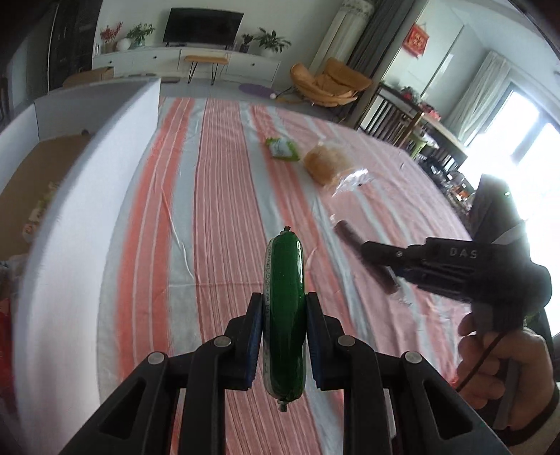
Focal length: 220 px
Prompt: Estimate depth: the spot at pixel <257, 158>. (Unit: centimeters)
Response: 36.4 cm or so.

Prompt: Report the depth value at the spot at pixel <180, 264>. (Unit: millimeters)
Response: The depth is 205 mm.

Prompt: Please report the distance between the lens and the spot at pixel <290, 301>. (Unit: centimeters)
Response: Somewhere near 10.2 cm.

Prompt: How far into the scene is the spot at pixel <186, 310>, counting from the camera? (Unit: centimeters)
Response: 17.8 cm.

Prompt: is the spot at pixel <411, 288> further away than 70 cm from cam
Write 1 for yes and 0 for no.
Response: 0

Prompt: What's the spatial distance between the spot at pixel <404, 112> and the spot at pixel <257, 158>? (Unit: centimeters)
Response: Around 215.7 cm, point to point.

